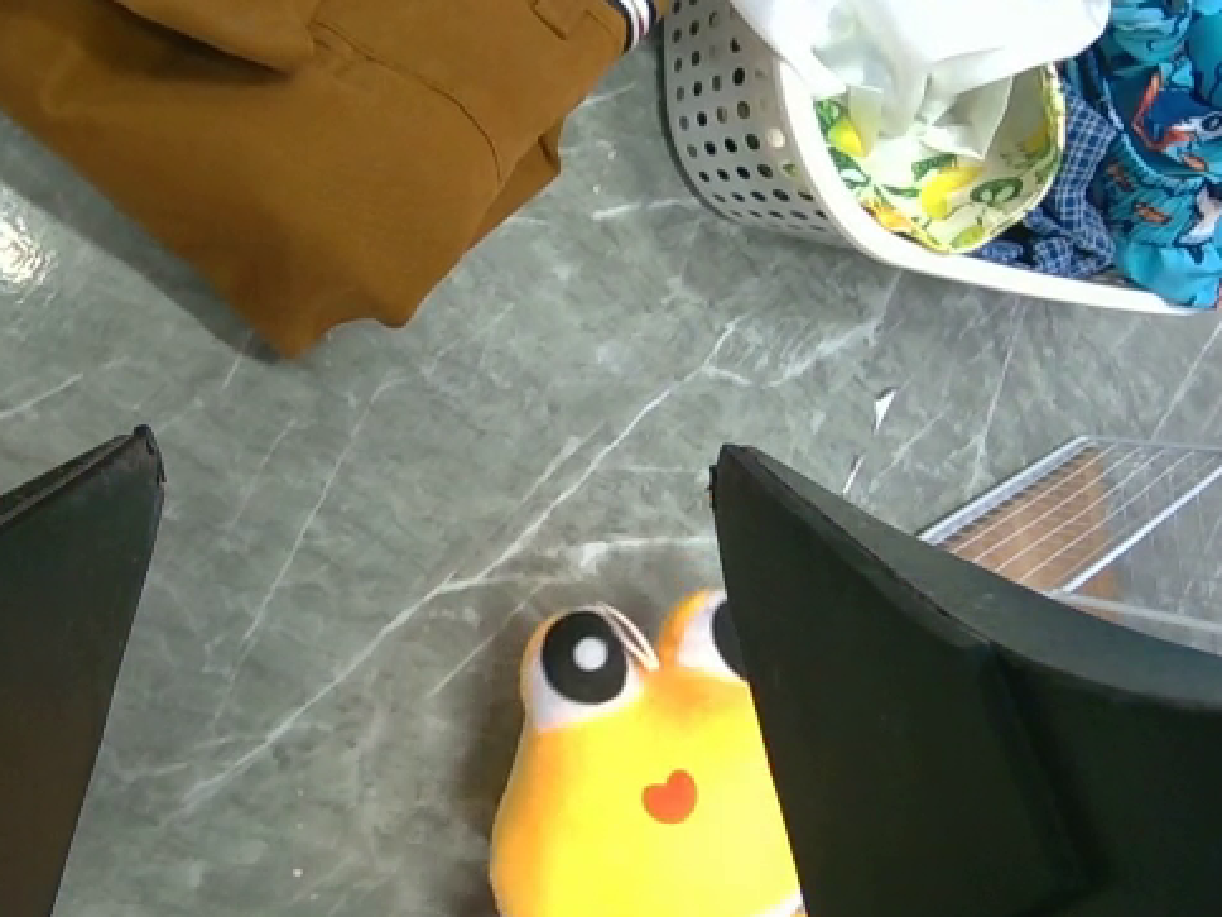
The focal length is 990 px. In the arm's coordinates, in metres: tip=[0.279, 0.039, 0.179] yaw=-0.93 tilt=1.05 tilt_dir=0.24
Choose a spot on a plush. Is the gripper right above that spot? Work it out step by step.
Plush: pixel (637, 829)
Spot straight below the gripper: (135, 421)
Offset right in the image ~ 0.127 m
Offset up in the image ~ -0.117 m
Image right, in the arm's axes = (cos(yaw), sin(yaw)) = (cos(-0.93), sin(-0.93)) = (0.598, -0.802)
Image up, in the arm's axes = (-sin(yaw), cos(yaw)) = (0.802, 0.598)
Move = offset right * image right + offset up * image up = 0.127 * (0.598, -0.802) + (-0.117) * (0.802, 0.598) = (-0.018, -0.172) m
Goal = tip + move = (0.279, 0.039) + (-0.018, -0.172) = (0.261, -0.133) m
Length of the move = sqrt((-0.018)**2 + (-0.172)**2) = 0.173 m
Lined up (within 0.02 m)? 0.173 >= 0.02, so no
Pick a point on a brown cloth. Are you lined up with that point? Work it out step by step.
Brown cloth: pixel (334, 84)
Spot straight below the gripper: (135, 421)
Offset right in the image ~ 0.027 m
Offset up in the image ~ 0.087 m
Image right, in the arm's axes = (cos(yaw), sin(yaw)) = (cos(-0.93), sin(-0.93)) = (0.598, -0.802)
Image up, in the arm's axes = (-sin(yaw), cos(yaw)) = (0.802, 0.598)
Move = offset right * image right + offset up * image up = 0.027 * (0.598, -0.802) + 0.087 * (0.802, 0.598) = (0.086, 0.030) m
Goal = tip + move = (0.279, 0.039) + (0.086, 0.030) = (0.365, 0.069) m
Length of the move = sqrt(0.086**2 + 0.030**2) = 0.091 m
Lined up (within 0.02 m)? 0.091 >= 0.02, so no
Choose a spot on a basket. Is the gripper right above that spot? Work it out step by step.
Basket: pixel (743, 130)
Spot straight below the gripper: (135, 421)
Offset right in the image ~ 0.191 m
Offset up in the image ~ 0.104 m
Image right, in the arm's axes = (cos(yaw), sin(yaw)) = (cos(-0.93), sin(-0.93)) = (0.598, -0.802)
Image up, in the arm's axes = (-sin(yaw), cos(yaw)) = (0.802, 0.598)
Move = offset right * image right + offset up * image up = 0.191 * (0.598, -0.802) + 0.104 * (0.802, 0.598) = (0.198, -0.091) m
Goal = tip + move = (0.279, 0.039) + (0.198, -0.091) = (0.477, -0.052) m
Length of the move = sqrt(0.198**2 + (-0.091)**2) = 0.218 m
Lined up (within 0.02 m)? 0.218 >= 0.02, so no
